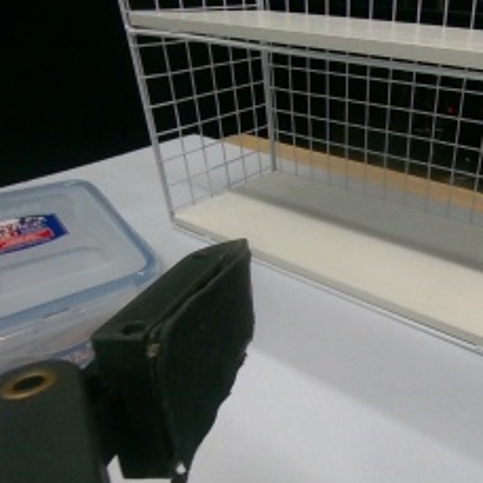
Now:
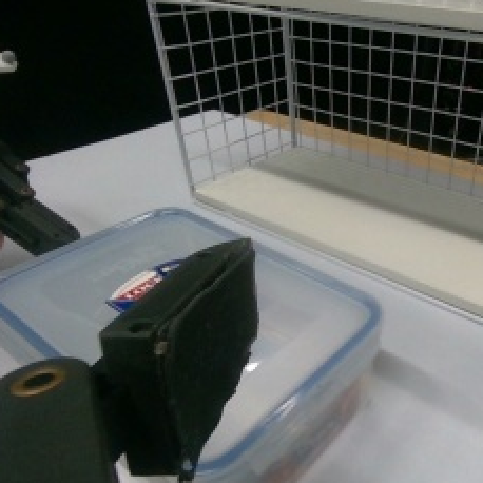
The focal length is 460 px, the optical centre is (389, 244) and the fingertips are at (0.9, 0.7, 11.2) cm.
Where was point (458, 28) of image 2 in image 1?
[430, 62]
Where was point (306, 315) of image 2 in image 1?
[280, 338]
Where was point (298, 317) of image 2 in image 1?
[271, 340]
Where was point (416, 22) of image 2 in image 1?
[390, 55]
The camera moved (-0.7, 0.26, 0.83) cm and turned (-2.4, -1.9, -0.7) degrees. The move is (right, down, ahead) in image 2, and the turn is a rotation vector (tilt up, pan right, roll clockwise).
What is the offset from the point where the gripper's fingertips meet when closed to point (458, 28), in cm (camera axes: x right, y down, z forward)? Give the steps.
Match in image 1: (430, 62)
Lens distortion: small, but there's too little parallax to triangulate reliably
Depth by eye: about 25.7 cm
Right of the camera = (x - centre x) * depth / focal length = (458 - 389) * 25.7 / 460 = 3.9 cm
Down from the camera = (y - centre y) * depth / focal length = (28 - 244) * 25.7 / 460 = -12.1 cm
From the fingertips = (right, down, depth) - fingertips = (3.9, -12.1, 25.7) - (0.9, 0.7, 11.2) = (3.0, -12.8, 14.5) cm
Would closing now pinch that exact spot? no
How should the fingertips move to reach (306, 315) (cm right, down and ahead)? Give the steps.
Match in image 1: (280, 338)
Lens distortion: small
With the camera's turn undone = (280, 338) rotated by (2.4, 1.9, 0.7) degrees = (296, 316)
Shift in x = 296 - 306 = -10 px
Pixels from centre = 296 - 389 = -93 px
Depth = (focal length * move right - pixels from centre * move ahead) / shift = (460 * (-0.7) - (-93) * 0.83) / (-10) = (-322 - (-77.19)) / (-10) = -244.81 / (-10) = 24.5 cm
Right of the camera = (x - centre x) * depth / focal length = (306 - 389) * 24.5 / 460 = -4.4 cm
Down from the camera = (y - centre y) * depth / focal length = (315 - 244) * 24.5 / 460 = 3.8 cm
From the fingertips = (right, down, depth) - fingertips = (-4.4, 3.8, 24.5) - (0.9, 0.7, 11.2) = (-5.3, 3.1, 13.3) cm
Would closing now pinch that exact spot? no
